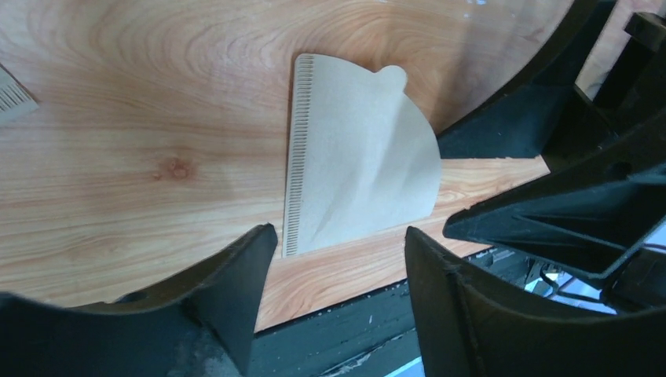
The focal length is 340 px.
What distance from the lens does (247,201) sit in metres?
0.172

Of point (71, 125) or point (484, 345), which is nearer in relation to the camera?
point (484, 345)

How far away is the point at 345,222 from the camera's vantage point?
0.719 feet

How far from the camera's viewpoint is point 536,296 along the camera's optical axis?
77 millimetres

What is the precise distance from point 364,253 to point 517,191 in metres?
0.116

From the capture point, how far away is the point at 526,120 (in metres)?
0.210

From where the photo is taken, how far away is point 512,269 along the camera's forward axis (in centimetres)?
41.5

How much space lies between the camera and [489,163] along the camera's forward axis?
0.292 m

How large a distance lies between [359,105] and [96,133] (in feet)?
0.375

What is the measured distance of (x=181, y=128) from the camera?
14.0 cm

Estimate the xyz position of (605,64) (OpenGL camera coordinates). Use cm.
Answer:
(26.7, 12.8, -33.7)

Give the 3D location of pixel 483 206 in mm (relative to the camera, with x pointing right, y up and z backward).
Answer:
(72, -8, -170)

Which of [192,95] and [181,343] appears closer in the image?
[181,343]

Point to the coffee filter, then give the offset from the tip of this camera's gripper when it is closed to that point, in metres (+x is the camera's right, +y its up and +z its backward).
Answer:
(357, 177), offset (0.013, 0.026, -0.058)

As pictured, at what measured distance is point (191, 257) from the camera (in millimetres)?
168

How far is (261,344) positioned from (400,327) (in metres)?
0.147

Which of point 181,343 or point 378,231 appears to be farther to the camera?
point 378,231
